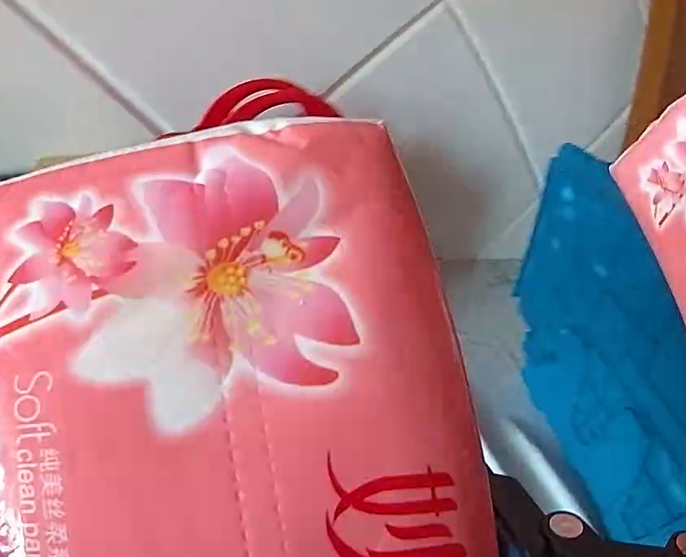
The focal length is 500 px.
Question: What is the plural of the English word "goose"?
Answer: Geese

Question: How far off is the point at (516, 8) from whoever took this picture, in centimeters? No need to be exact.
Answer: 66 cm

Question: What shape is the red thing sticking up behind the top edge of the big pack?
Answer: Curved loops

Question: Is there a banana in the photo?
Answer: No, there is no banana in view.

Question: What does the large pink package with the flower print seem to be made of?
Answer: Thin plastic

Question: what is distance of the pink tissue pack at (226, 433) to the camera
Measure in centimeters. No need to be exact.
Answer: 7 cm

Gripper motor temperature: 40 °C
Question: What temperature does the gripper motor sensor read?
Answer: 40 °C

